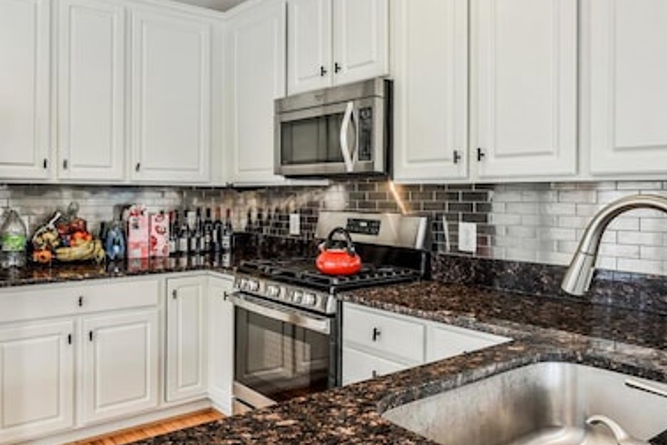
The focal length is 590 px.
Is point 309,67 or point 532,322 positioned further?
point 309,67

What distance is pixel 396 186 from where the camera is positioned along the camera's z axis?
2.91m

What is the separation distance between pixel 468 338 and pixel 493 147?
28.5 inches

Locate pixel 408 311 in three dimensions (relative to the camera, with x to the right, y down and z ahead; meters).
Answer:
(0.25, 0.31, 2.11)

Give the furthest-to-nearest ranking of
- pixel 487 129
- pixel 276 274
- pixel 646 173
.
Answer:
pixel 276 274 > pixel 487 129 > pixel 646 173

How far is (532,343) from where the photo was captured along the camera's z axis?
1606 millimetres

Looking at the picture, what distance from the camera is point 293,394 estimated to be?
2.58 metres

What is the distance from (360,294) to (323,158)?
0.78 m

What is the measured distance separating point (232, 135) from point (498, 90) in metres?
1.79

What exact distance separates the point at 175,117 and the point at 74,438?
5.98ft

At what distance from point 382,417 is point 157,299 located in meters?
2.26

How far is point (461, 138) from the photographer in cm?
235

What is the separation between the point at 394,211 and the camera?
115 inches

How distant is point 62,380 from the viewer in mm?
2751

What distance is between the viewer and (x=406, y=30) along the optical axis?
8.23 ft

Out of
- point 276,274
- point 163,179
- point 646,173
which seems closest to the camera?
point 646,173

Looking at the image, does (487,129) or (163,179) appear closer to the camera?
(487,129)

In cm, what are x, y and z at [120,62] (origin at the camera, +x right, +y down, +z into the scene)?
(-119, -89, 313)

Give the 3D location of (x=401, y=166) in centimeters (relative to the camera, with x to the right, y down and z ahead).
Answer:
(28, -24, 257)

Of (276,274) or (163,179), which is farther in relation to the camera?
(163,179)

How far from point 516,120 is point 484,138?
0.45 ft

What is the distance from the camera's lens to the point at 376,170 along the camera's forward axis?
8.49 ft

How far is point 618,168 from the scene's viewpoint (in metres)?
1.93
